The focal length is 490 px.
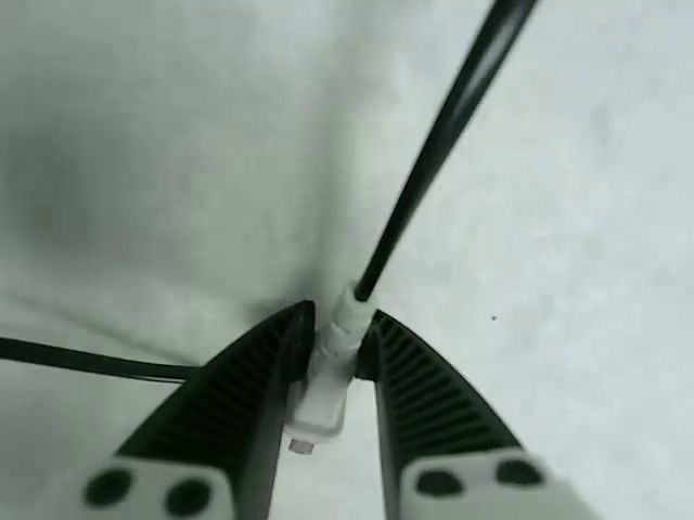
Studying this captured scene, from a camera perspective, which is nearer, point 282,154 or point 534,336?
point 282,154

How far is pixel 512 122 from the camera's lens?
9.8 centimetres

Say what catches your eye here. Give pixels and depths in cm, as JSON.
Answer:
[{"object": "white plug", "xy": [322, 400], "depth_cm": 12.2}]

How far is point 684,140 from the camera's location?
0.10 metres

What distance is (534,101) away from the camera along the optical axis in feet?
0.32

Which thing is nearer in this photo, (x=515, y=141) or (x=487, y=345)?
(x=515, y=141)

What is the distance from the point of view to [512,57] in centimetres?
9.2

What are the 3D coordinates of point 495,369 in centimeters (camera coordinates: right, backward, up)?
(4.1, -13.2, -3.1)

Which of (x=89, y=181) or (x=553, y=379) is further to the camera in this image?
(x=553, y=379)

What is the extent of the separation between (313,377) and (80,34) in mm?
88

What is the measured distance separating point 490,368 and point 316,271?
0.06 metres

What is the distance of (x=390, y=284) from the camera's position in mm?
119

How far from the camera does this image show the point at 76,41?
0.10 m

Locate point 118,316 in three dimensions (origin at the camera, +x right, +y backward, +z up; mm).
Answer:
(-58, -129, -17)

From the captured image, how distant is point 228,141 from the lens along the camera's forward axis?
0.10 m

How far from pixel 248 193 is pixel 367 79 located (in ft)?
0.12

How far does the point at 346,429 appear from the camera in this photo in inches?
5.82

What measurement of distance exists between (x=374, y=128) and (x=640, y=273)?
0.07 metres
